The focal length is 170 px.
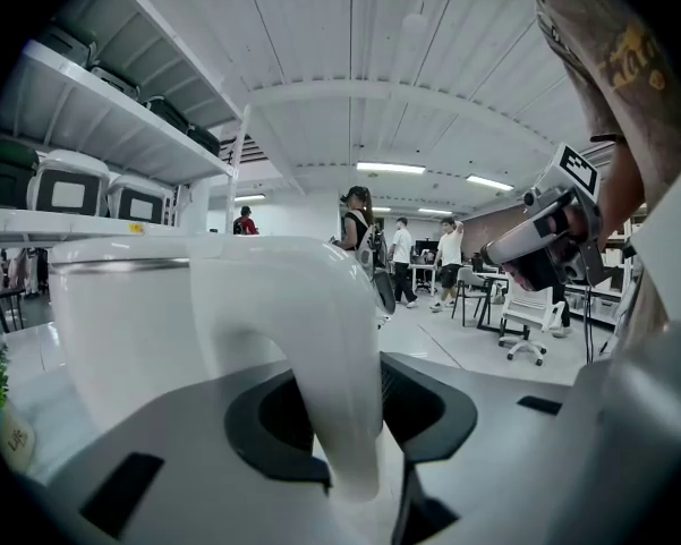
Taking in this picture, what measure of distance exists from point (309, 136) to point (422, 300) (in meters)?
3.791

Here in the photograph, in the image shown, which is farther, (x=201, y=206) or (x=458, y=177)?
(x=458, y=177)

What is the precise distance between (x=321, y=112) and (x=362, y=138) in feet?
2.764

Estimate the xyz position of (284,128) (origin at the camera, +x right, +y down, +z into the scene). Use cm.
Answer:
(-89.8, -225.3, 214.3)

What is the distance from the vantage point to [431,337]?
1.827m

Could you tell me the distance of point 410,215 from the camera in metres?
4.760

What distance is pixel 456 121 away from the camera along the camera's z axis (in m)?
1.640

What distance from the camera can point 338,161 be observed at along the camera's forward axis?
3133 millimetres

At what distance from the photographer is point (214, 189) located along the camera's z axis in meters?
3.730

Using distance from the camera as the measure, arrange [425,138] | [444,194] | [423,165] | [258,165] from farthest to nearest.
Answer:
[444,194], [258,165], [423,165], [425,138]

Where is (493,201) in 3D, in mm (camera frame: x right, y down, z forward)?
(4570, -2130, 3805)

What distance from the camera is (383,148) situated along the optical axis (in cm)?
260.7

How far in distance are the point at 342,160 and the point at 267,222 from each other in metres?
2.656

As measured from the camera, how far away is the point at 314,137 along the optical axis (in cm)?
239.6

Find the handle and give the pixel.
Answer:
(324, 349)

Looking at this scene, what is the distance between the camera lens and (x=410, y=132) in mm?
2078

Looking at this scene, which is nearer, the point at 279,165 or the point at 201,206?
the point at 201,206

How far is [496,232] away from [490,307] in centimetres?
341.5
